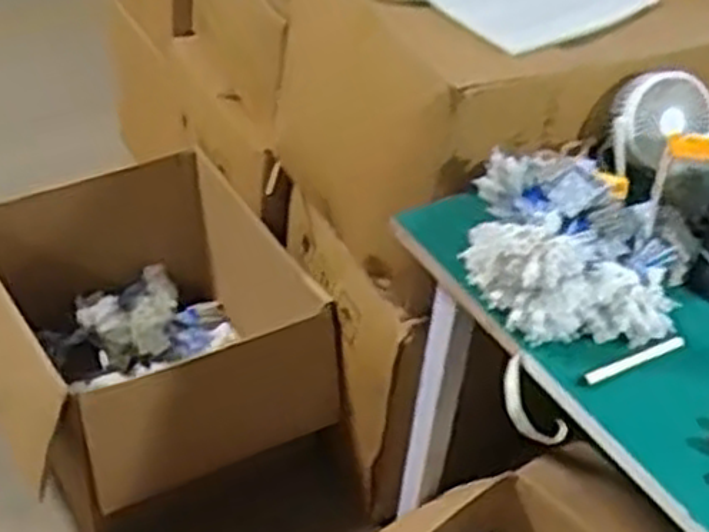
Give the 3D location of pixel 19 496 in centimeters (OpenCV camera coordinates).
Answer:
(-58.5, 40.3, 172.4)

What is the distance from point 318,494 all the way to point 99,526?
35.7 cm

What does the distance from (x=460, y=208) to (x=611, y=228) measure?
0.656 feet

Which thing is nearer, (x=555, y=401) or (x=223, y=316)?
(x=555, y=401)

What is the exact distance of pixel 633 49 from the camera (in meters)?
1.36

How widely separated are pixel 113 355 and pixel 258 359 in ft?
1.69

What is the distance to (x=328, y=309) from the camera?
158.4cm

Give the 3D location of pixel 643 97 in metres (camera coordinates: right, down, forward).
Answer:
(0.375, -0.217, 1.259)

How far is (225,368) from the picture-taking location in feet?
4.91

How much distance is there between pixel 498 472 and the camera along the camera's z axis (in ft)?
4.52

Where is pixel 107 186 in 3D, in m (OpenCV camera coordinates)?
(-0.465, -0.150, 1.860)

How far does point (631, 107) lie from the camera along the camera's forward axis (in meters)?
1.26

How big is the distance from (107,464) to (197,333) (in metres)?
0.51

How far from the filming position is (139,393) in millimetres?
1459

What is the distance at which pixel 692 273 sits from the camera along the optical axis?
1.15m

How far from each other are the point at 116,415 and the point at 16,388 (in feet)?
1.22

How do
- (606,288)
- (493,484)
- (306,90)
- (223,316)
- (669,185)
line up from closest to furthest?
(606,288)
(669,185)
(493,484)
(306,90)
(223,316)

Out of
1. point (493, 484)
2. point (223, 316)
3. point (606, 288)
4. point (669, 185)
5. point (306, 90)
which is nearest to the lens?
point (606, 288)

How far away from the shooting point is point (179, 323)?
196.7cm

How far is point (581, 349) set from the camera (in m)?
1.04

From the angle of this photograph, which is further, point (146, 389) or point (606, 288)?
point (146, 389)

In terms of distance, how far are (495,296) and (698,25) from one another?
26.79 inches

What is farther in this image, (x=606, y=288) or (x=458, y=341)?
(x=458, y=341)
